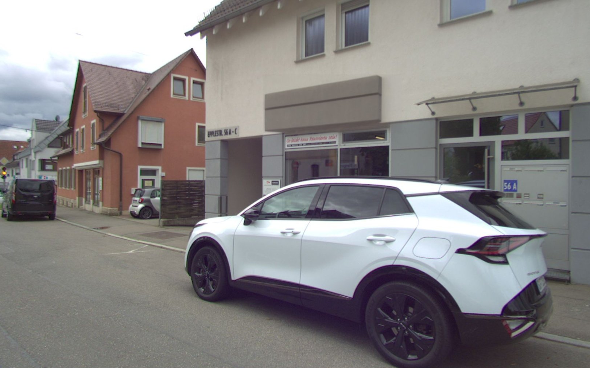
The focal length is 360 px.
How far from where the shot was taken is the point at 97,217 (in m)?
18.2

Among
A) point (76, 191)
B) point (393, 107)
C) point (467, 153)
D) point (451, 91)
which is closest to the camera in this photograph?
point (451, 91)

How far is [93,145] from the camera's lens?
20.9 metres

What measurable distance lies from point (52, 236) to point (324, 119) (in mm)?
9053

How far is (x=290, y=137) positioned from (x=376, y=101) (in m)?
2.51

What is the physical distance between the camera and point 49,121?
4597cm

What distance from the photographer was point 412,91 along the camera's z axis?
7450 mm

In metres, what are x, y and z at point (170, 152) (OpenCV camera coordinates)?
(-7.44, -1.85, 21.17)

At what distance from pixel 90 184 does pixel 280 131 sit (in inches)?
738

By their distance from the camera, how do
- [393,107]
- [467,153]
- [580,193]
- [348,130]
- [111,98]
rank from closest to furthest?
[580,193]
[393,107]
[348,130]
[467,153]
[111,98]

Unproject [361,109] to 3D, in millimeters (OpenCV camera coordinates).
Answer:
(1430, -1567, 7966)

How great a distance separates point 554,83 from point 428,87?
76.9 inches

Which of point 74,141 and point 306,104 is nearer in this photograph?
point 306,104

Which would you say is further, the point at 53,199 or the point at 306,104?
the point at 53,199

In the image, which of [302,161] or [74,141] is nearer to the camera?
[302,161]

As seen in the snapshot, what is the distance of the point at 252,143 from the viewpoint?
12.5 metres

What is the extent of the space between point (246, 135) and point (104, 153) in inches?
541

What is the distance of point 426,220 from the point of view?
3211 mm

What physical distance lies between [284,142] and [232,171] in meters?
2.98

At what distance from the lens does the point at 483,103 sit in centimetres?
668

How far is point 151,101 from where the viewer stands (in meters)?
20.3

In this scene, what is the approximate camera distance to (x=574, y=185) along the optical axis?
241 inches

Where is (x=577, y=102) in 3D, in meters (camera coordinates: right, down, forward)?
(4.41, -1.25, 6.03)
